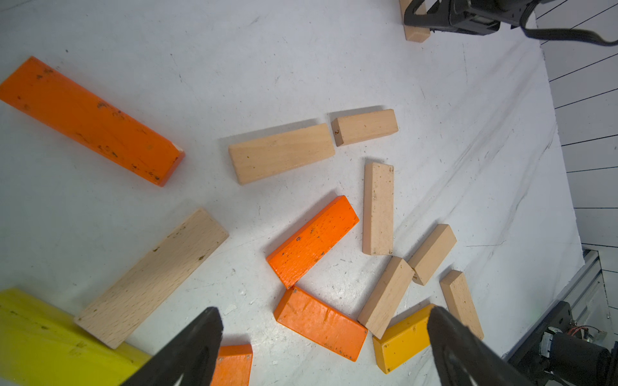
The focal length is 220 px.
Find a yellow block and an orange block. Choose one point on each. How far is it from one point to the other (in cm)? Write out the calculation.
Yellow block: pixel (404, 341), depth ~ 22.4 cm
Orange block: pixel (106, 135), depth ~ 13.6 cm
Difference in the image plane ~ 28.4 cm
Depth difference = 22.4 - 13.6 = 8.8 cm
Straight-line distance = sqrt(difference in the image plane**2 + depth difference**2) = sqrt(28.4**2 + 8.8**2) = 29.7 cm
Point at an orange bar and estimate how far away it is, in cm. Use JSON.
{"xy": [301, 312], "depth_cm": 18.2}
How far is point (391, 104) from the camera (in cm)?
25.6
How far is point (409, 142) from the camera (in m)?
0.264
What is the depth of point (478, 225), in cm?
31.1
